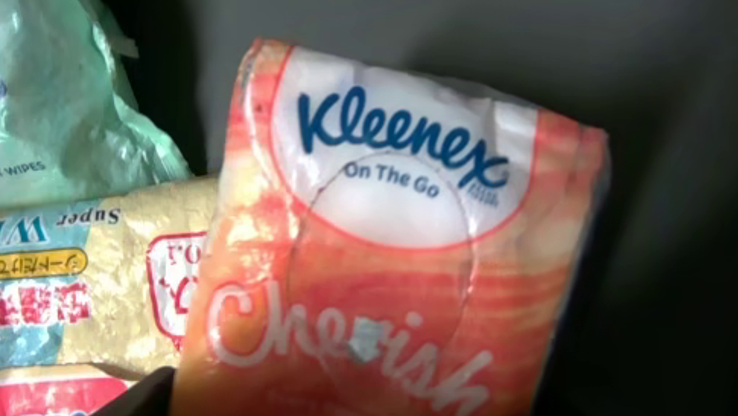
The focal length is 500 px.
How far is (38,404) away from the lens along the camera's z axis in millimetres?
96

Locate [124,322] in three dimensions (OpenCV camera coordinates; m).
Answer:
(-0.049, 0.023, 0.095)

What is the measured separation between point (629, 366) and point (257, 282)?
0.298 feet

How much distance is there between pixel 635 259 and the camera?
0.112 meters

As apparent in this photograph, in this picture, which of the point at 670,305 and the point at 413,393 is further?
the point at 670,305

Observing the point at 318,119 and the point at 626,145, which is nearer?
the point at 318,119

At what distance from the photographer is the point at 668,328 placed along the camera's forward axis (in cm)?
11.2

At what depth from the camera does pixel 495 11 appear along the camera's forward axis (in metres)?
0.114

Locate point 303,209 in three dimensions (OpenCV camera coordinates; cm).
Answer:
(-0.9, 0.0, 6.5)

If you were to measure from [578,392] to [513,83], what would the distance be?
7.2cm

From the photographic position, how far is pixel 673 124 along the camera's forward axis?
0.110m

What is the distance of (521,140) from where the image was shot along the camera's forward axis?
0.065 metres

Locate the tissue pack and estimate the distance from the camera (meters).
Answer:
(379, 284), 0.065 meters

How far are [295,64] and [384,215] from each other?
0.024 m

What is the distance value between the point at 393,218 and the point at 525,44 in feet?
0.228

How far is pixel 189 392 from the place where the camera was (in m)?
0.072

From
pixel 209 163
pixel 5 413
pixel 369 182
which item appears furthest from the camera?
pixel 209 163

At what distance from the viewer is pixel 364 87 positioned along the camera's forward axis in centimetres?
6.5
